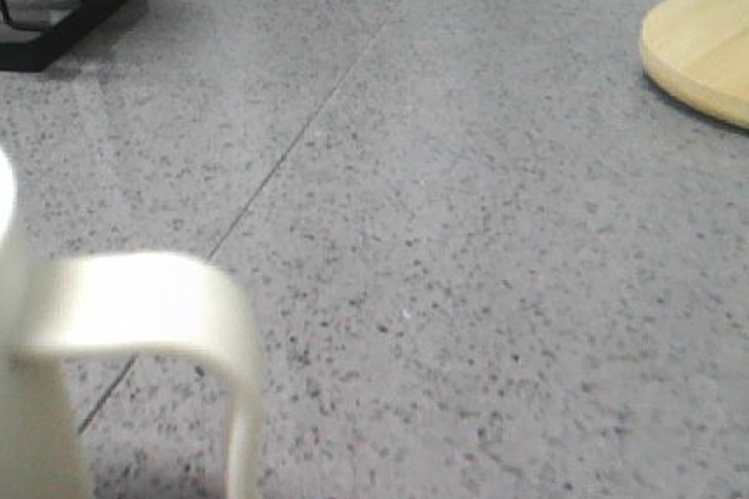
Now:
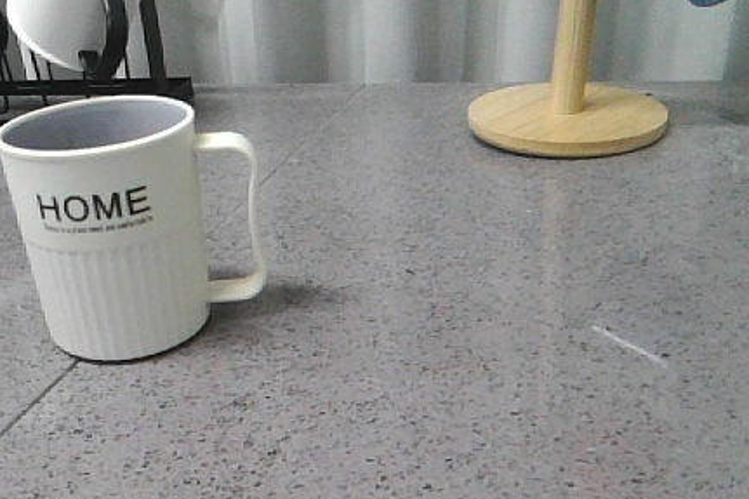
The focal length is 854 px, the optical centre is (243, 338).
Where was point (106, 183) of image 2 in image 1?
out of view
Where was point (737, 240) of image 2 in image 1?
out of view
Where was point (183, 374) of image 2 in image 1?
out of view
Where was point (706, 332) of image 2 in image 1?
out of view
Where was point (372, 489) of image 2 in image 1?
out of view
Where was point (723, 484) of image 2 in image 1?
out of view
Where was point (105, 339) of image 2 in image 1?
out of view
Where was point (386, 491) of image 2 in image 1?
out of view
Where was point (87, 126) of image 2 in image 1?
out of view
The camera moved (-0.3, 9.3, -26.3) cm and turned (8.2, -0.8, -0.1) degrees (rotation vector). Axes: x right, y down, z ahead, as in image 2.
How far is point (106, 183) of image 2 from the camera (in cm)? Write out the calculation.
Same point in image 1: out of view, so can't triangulate
Depth by eye ≈ 32.8 cm
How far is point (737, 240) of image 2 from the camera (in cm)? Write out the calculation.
Same point in image 1: out of view, so can't triangulate
Depth by eye ≈ 42.2 cm
